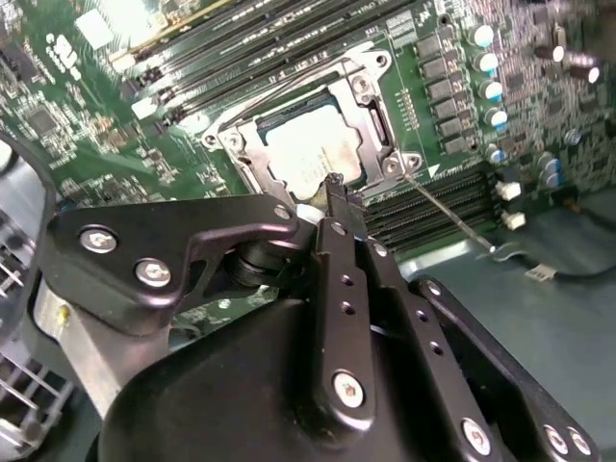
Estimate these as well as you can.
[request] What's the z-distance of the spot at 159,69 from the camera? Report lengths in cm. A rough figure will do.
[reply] Looks like 18 cm.
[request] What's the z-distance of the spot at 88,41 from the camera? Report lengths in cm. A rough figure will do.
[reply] Looks like 18 cm.
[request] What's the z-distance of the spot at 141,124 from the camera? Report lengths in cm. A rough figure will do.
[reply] Looks like 20 cm.
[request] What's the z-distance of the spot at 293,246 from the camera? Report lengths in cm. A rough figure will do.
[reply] Looks like 11 cm.
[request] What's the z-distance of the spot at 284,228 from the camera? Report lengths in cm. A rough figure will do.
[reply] Looks like 11 cm.
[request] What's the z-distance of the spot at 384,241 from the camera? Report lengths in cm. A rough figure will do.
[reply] Looks like 23 cm.
